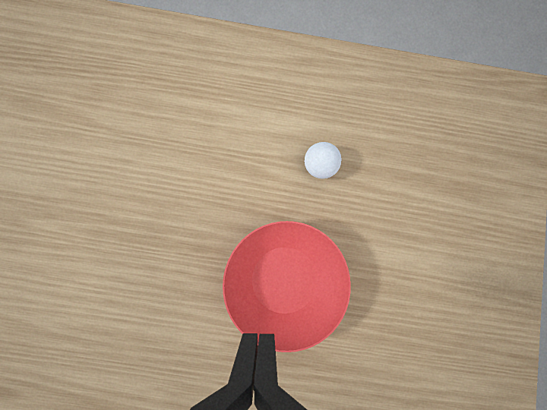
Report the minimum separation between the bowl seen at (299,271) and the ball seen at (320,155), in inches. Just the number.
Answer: 2
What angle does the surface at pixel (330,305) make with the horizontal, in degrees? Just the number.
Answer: 51
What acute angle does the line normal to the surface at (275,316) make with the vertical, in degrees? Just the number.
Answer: 44
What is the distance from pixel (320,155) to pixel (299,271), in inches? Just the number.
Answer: 5
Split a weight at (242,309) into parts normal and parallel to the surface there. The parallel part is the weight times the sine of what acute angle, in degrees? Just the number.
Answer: 51
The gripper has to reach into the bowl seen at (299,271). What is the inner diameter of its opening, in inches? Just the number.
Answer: 5
